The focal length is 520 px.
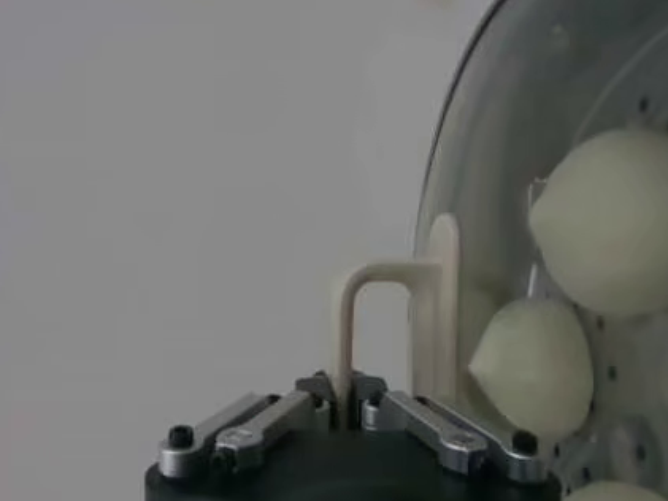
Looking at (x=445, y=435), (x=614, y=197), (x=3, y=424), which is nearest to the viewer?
(x=445, y=435)

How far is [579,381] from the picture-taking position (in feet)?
0.78

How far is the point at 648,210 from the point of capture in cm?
18.2

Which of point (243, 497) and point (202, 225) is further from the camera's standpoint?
point (202, 225)

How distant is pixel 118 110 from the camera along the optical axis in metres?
0.48

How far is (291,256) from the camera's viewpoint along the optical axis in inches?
20.11

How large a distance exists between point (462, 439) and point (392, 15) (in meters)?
0.47

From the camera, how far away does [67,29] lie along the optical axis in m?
0.48

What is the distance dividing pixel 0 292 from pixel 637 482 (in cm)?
50.2

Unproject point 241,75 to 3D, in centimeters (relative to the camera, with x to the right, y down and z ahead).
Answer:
(-8.9, -16.9, 50.1)

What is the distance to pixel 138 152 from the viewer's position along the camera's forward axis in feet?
1.59

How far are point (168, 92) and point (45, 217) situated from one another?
0.538 ft

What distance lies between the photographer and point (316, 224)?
0.51 metres

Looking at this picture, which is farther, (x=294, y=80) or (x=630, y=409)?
(x=294, y=80)

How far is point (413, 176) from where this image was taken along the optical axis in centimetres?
51.9

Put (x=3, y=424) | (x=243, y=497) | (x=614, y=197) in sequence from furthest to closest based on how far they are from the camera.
(x=3, y=424) → (x=614, y=197) → (x=243, y=497)

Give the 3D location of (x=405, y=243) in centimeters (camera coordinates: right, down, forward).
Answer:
(7.0, -0.7, 52.0)

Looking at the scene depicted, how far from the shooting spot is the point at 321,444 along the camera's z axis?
6.34 inches

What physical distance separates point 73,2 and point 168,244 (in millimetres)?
248

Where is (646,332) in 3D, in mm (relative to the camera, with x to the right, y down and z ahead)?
(131, 34, 221)

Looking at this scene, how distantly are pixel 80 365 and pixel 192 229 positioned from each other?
0.533ft

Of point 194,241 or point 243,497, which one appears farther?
point 194,241

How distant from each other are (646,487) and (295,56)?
44.2cm
